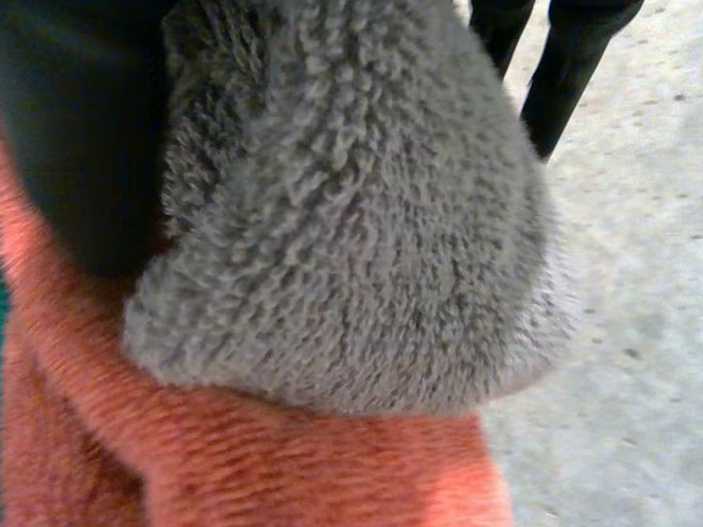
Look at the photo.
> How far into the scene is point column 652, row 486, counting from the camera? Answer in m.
0.448
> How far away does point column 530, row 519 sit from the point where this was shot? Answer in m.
0.467
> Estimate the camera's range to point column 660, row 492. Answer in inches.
17.6
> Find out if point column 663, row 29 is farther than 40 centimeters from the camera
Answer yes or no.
yes
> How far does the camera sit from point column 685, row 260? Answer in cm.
46.0
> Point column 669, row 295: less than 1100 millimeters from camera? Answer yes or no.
yes
